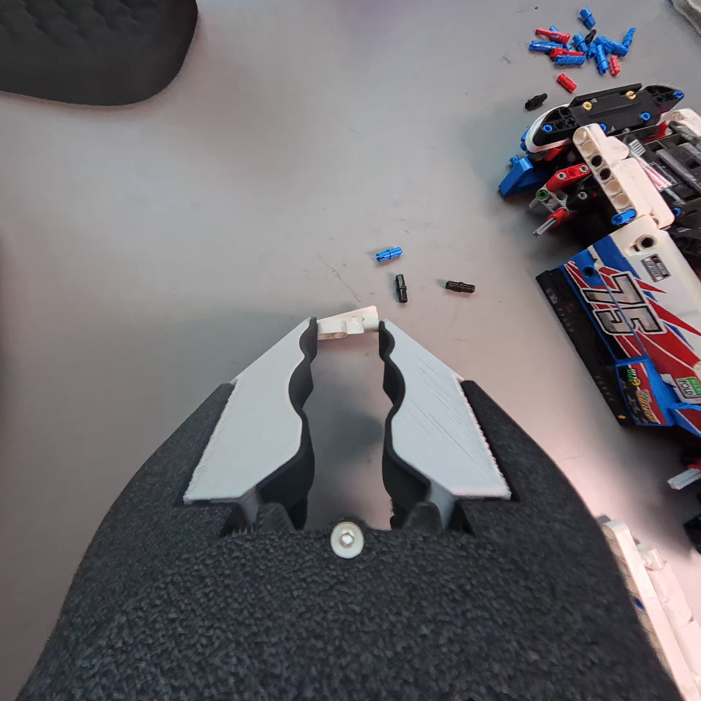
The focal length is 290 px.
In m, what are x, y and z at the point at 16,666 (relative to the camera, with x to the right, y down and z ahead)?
(-0.132, 0.125, 0.116)

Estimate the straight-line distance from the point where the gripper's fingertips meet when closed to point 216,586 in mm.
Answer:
120

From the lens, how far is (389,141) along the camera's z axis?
0.194m

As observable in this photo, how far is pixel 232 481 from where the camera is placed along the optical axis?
0.214ft

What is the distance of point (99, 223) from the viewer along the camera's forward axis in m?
0.162

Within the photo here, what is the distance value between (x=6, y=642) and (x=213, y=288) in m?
0.169

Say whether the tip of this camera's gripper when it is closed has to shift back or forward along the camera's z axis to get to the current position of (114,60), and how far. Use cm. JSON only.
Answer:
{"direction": "forward", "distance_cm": 1.9}

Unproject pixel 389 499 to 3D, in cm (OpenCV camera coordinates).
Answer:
(1.9, 7.3, 14.5)

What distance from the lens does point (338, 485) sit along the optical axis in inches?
5.66

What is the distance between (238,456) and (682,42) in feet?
1.471

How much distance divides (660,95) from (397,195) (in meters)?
0.165

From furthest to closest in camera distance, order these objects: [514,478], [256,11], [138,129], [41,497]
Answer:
[256,11] → [138,129] → [41,497] → [514,478]

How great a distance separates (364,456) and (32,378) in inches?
6.49

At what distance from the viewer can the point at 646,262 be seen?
0.457ft

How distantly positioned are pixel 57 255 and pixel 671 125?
336 millimetres

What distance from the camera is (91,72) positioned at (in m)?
0.170

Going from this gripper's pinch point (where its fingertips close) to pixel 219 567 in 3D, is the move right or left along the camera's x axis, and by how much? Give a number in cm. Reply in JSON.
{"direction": "left", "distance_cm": 2.1}

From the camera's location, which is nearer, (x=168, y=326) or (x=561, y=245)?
(x=168, y=326)

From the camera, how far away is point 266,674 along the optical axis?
3.8cm

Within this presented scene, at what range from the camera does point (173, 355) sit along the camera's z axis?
0.150 meters

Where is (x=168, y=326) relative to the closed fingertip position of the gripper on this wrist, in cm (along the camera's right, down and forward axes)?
(-9.5, 0.2, 0.1)

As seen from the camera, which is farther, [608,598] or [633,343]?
[633,343]

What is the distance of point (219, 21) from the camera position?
0.665 ft

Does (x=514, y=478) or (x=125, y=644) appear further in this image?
(x=514, y=478)

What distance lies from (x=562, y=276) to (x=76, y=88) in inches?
12.08

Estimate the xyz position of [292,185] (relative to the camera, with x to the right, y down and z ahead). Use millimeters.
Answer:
(-35, -101, 180)

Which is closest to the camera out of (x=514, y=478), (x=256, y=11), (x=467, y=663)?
(x=467, y=663)
